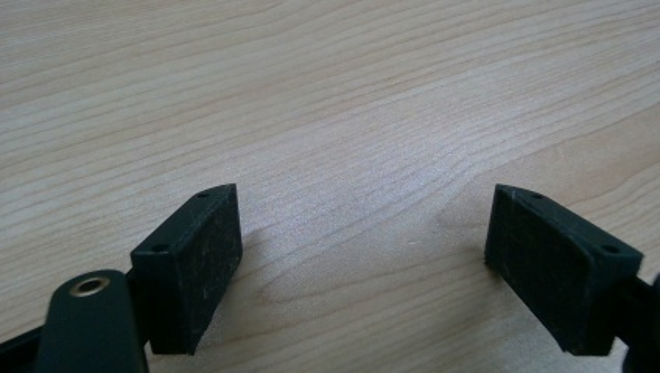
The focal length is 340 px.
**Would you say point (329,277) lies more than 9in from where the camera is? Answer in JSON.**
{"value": false}

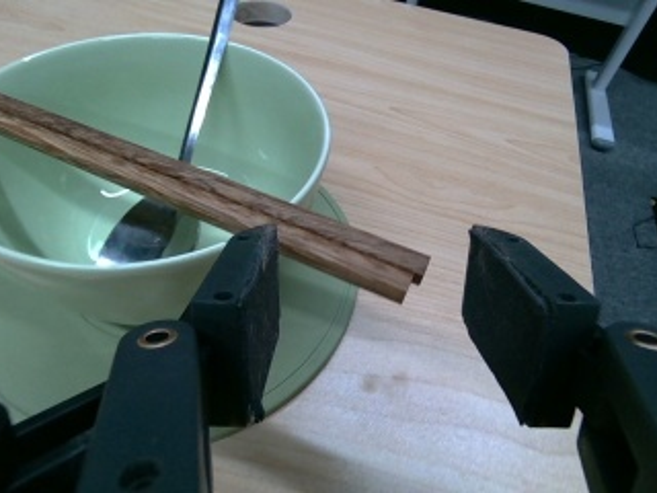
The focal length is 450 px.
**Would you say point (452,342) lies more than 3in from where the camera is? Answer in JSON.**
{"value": true}

